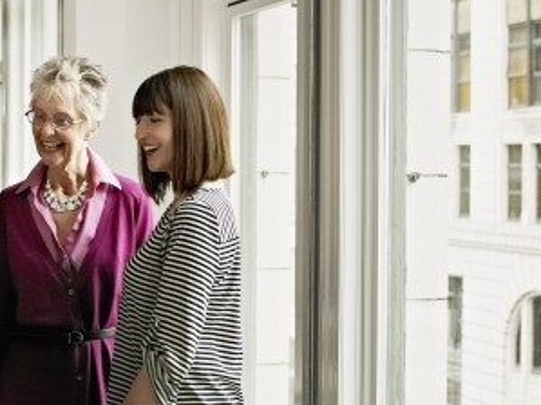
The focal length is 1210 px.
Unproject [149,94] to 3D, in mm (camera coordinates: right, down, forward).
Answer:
(-240, -214, 2395)

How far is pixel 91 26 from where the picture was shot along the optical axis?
4.38m

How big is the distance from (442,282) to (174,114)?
969 millimetres

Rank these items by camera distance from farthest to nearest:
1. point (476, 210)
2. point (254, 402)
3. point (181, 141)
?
point (254, 402) > point (476, 210) > point (181, 141)

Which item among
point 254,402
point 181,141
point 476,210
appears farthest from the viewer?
point 254,402

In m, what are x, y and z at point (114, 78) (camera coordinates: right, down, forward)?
(-0.57, -0.45, 4.38)

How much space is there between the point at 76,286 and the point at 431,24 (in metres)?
1.14

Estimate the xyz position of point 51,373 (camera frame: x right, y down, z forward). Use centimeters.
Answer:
(-46, 36, 253)

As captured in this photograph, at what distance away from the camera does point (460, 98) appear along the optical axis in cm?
294

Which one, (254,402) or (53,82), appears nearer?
(53,82)

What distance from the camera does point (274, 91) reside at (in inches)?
160

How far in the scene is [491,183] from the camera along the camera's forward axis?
9.18ft

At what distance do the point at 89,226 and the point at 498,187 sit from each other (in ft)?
3.01

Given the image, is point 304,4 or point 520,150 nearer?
point 520,150

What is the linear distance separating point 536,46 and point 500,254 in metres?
0.48

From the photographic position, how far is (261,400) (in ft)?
13.4

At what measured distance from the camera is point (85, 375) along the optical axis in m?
2.54

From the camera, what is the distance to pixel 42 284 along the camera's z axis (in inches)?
99.4

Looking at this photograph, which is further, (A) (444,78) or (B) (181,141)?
(A) (444,78)

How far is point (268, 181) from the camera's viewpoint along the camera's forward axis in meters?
4.04

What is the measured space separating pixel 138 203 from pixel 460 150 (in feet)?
2.63

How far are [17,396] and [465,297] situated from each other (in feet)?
3.53

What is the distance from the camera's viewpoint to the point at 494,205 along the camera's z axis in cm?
277
